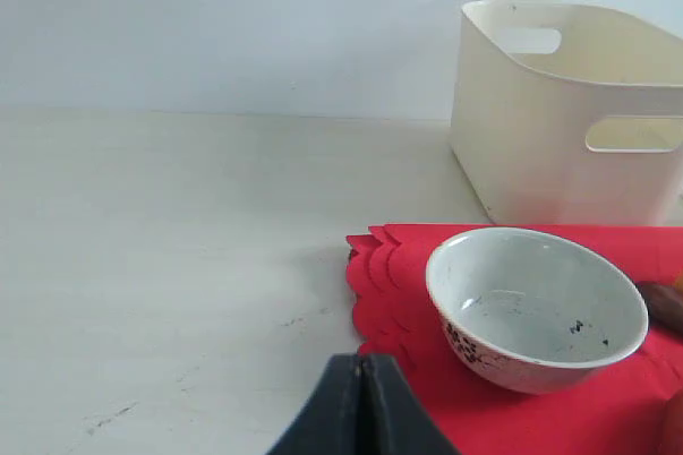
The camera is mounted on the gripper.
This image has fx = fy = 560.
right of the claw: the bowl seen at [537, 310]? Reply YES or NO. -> YES
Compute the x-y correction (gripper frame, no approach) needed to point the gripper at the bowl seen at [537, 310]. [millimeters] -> right by 116 millimeters; down by 98 millimeters
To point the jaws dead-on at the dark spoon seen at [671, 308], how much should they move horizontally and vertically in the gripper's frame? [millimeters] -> right by 205 millimeters; down by 98 millimeters
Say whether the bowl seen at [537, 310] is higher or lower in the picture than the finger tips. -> higher
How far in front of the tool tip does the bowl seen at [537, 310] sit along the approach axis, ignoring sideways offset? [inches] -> 9.1 inches
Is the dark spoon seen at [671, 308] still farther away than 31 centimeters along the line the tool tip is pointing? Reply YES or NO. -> NO
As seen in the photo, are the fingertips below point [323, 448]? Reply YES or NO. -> NO
